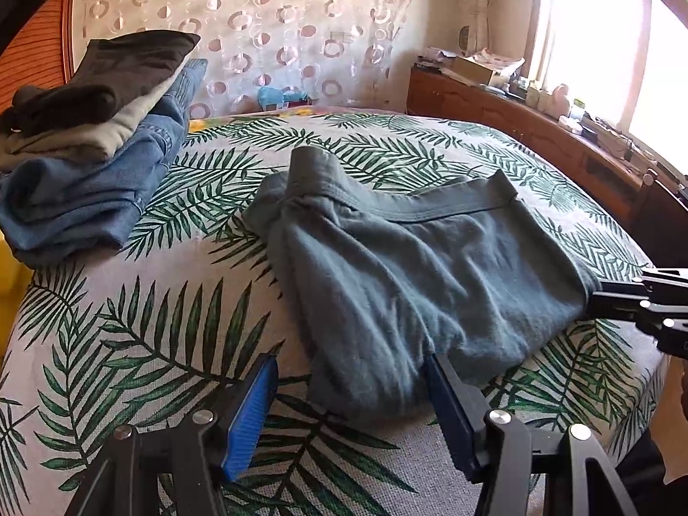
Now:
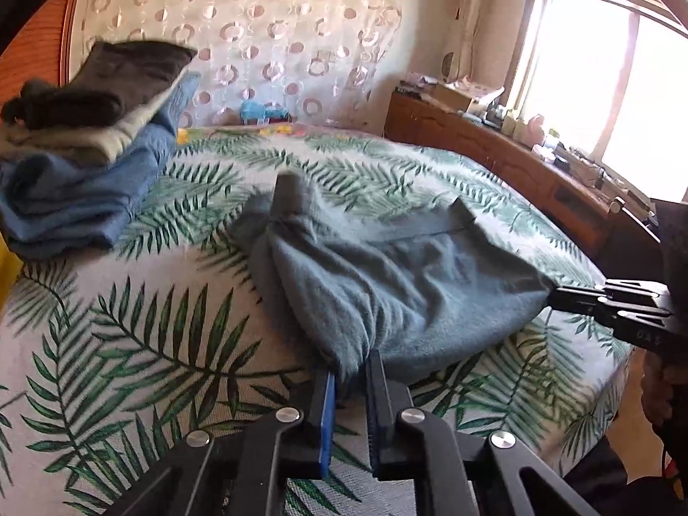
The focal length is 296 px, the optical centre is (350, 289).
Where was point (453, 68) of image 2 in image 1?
[470, 41]
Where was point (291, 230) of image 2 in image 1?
[309, 212]
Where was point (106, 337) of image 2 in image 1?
[115, 345]
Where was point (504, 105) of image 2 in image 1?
[526, 76]
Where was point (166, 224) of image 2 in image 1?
[178, 216]
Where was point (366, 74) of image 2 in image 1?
[383, 52]
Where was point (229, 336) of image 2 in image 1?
[247, 337]
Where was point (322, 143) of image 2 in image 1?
[343, 121]
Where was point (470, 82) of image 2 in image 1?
[490, 54]
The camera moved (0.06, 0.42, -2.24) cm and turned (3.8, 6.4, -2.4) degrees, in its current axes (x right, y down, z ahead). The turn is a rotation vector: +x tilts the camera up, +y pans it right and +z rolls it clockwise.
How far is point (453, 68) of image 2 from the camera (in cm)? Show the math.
In image 1: (470, 41)
Lens distortion: too large to triangulate
Depth ≈ 163.4 cm
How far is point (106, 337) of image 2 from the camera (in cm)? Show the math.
In image 1: (115, 345)
Lens distortion: too large to triangulate
Depth ≈ 12.5 cm
